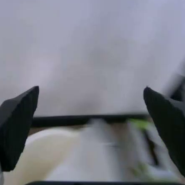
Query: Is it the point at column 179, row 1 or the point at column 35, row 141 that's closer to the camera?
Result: the point at column 35, row 141
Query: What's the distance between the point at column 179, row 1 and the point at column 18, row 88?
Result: 0.578 metres
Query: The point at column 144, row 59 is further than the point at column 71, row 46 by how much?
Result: 0.156 metres
